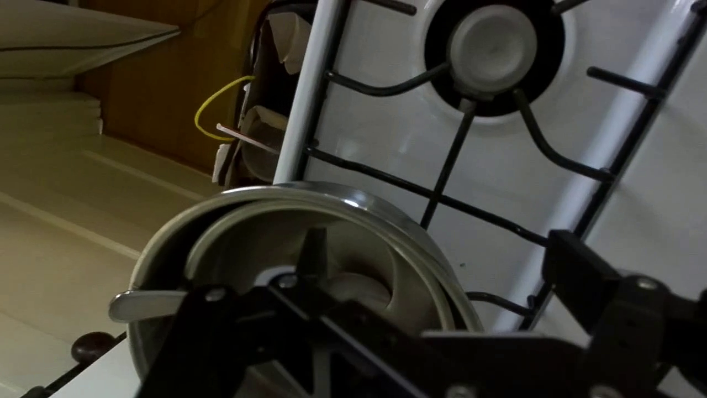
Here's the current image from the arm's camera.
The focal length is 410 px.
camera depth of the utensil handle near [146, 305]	23.1 centimetres
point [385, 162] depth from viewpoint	33.9 centimetres
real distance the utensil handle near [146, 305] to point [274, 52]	40.5 centimetres
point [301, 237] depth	28.1 centimetres
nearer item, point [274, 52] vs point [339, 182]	point [339, 182]
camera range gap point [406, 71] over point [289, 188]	11.2 centimetres
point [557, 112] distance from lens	29.3 centimetres
